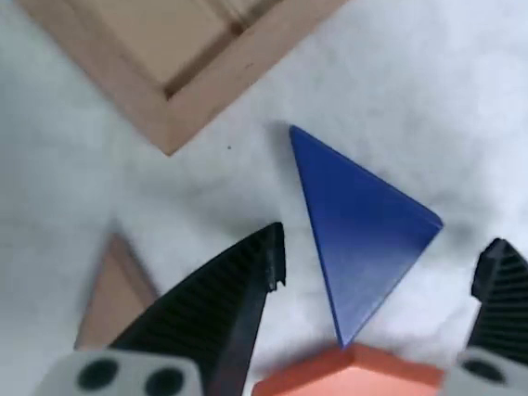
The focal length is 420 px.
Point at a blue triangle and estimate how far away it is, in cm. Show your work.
Location: (372, 231)
Edges: (315, 237), (428, 210)
Size in the image = sqrt((428 - 315)**2 + (237 - 210)**2) = 116 px
Physical size ~ 3.1 cm
Distance = focal length * physical size / size in the image = 420 * 3.1 / 116 = 11.2 cm
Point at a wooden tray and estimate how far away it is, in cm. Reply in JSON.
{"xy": [174, 30], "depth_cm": 10.3}
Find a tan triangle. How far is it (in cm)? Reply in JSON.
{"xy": [124, 291], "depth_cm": 11.9}
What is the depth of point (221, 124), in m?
0.112
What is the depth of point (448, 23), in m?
0.105
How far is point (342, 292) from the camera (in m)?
0.114
